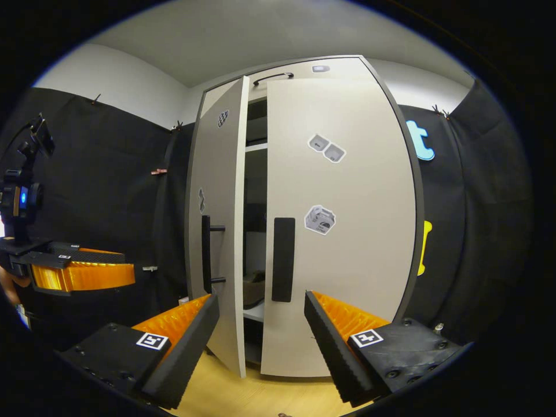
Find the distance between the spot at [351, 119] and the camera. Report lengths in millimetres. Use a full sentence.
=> The depth at the spot at [351, 119] is 271 mm.
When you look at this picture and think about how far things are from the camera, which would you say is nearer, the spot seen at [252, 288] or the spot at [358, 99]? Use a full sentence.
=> Between the spot at [358, 99] and the spot seen at [252, 288], the nearer to the camera turns out to be the spot at [358, 99].
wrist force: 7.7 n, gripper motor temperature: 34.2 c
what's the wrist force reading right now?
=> 7.7 n
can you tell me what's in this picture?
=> a fisheye view of a tall pale cabinet with stickers on its doors, the left one ajar, with black curtains around it and orange and black gripper fingers in front.
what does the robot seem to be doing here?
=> opening or closing a cabinet
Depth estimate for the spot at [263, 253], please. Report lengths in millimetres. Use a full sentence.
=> Along the camera's viewing axis, the spot at [263, 253] is 679 mm out.
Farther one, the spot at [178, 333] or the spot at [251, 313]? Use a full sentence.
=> Of the pair the spot at [178, 333] and the spot at [251, 313], the one farther out is the spot at [251, 313].
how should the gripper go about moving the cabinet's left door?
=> grip its dark handle firmly and swing the door slowly along its hinge arc.
